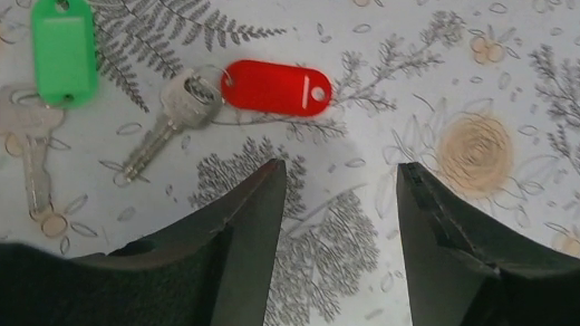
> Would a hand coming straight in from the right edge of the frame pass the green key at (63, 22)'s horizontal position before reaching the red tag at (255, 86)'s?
No.
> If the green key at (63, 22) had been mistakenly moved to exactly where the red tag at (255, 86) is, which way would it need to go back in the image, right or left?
Left.
